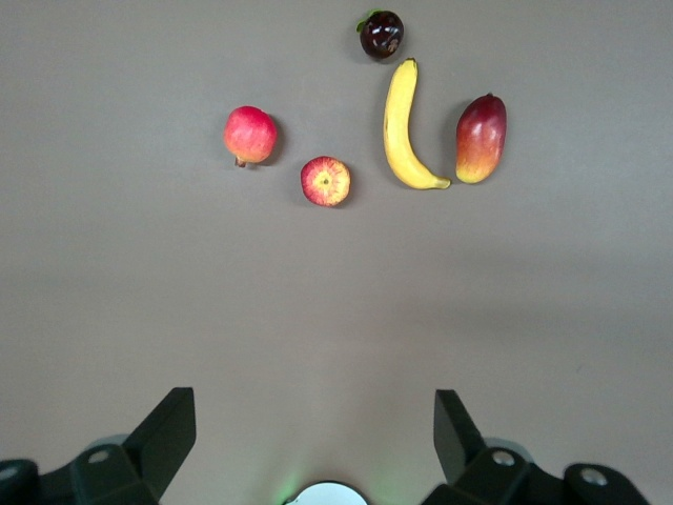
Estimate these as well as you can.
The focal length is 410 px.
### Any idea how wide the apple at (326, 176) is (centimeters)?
6.9

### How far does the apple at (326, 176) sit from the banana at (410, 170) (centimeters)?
12.3

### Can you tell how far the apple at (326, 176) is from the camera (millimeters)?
581

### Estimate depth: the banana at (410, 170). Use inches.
23.3

